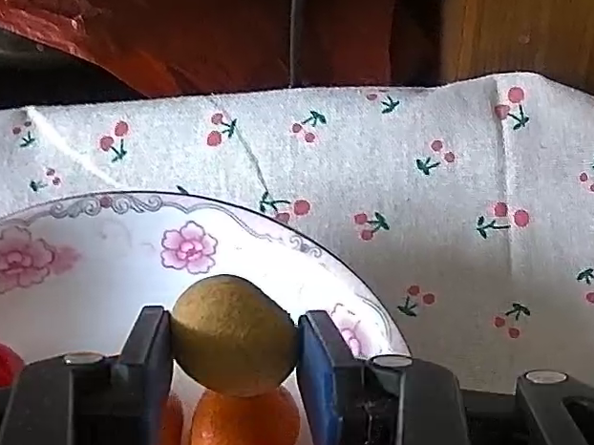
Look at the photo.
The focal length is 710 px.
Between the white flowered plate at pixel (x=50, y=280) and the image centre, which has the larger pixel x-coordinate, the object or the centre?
the centre
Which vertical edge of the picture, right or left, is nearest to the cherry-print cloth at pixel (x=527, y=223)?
right
